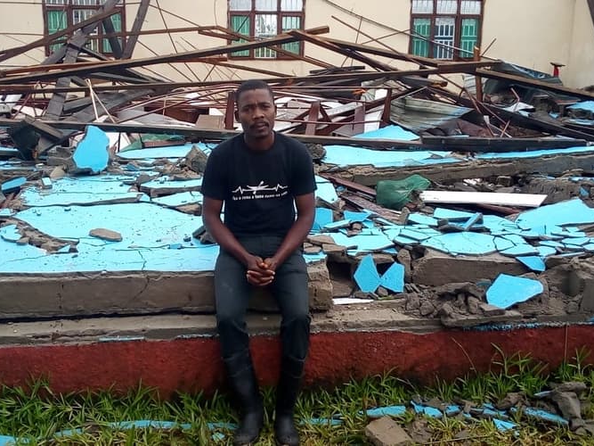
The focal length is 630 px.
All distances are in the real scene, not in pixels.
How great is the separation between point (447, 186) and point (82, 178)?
3.12 metres

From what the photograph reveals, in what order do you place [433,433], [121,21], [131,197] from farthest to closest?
[121,21]
[131,197]
[433,433]

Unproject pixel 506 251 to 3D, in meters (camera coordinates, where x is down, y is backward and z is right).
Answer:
(0.17, -3.75, 1.24)

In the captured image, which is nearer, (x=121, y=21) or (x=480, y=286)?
(x=480, y=286)

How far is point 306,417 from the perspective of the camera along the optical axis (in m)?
3.25

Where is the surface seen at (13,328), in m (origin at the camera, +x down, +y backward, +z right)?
(0.54, -3.15, -1.44)

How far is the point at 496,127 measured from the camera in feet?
24.4

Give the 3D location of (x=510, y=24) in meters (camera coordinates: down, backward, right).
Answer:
(-4.44, -14.21, 4.79)

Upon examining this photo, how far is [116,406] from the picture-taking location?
323 cm

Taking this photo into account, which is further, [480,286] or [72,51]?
[72,51]

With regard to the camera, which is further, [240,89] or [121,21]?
[121,21]

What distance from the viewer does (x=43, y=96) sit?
334 inches

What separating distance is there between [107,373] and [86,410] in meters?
0.21

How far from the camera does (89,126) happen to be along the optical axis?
19.3 ft

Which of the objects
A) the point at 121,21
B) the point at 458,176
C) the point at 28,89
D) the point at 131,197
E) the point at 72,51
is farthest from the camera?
the point at 121,21

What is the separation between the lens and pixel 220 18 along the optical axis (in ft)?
44.3

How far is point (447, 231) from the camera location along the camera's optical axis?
4.08 metres

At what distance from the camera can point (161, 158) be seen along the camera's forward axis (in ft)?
19.5

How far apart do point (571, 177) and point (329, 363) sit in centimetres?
346

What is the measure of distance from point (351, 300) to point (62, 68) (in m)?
5.20

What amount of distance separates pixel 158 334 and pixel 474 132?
16.4 feet

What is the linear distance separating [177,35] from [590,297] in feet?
39.2

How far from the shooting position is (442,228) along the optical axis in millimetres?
4073
